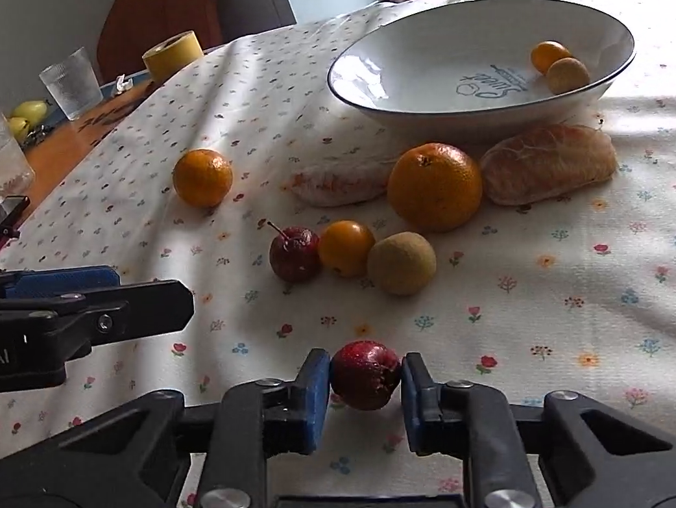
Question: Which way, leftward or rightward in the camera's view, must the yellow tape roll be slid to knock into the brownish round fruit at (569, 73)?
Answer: rightward

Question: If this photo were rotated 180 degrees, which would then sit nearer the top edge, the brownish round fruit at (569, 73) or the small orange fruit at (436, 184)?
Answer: the small orange fruit

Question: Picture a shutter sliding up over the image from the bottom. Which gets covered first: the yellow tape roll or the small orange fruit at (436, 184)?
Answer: the small orange fruit

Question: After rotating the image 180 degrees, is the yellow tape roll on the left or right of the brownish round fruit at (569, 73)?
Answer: right

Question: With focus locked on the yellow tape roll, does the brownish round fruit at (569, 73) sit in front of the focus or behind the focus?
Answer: in front of the focus

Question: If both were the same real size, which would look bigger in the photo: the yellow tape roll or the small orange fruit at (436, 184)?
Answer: the small orange fruit

